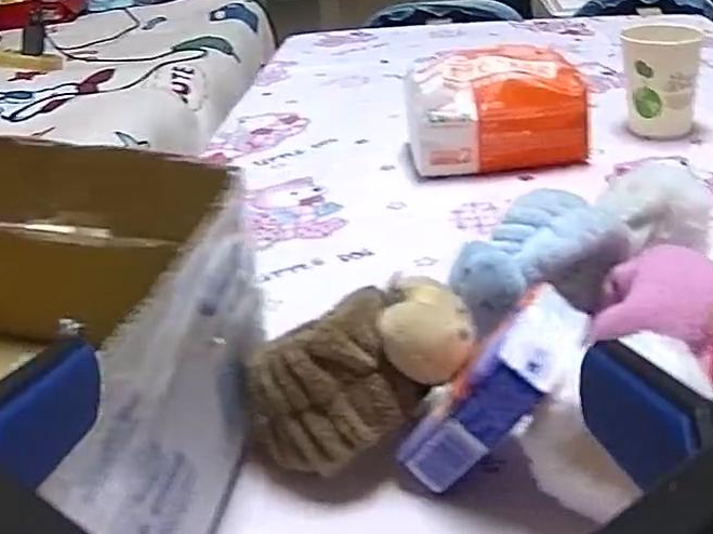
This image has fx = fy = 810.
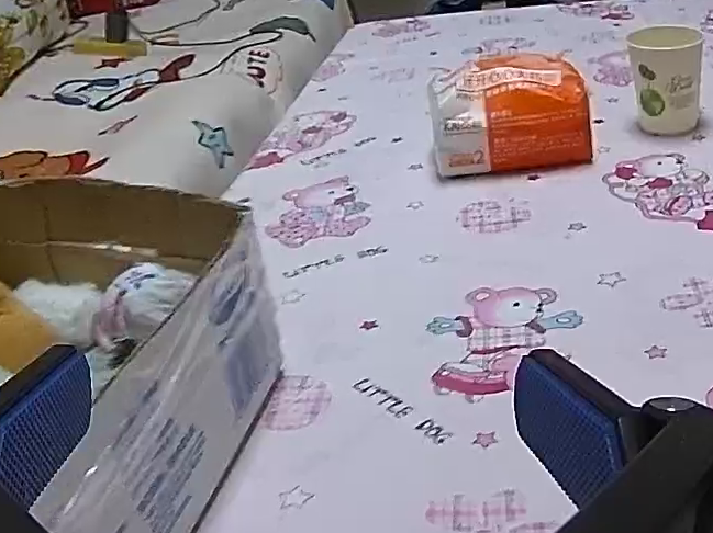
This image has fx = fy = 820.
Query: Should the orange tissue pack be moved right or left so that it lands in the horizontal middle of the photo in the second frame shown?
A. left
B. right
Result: A. left
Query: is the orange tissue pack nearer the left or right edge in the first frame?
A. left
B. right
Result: B. right
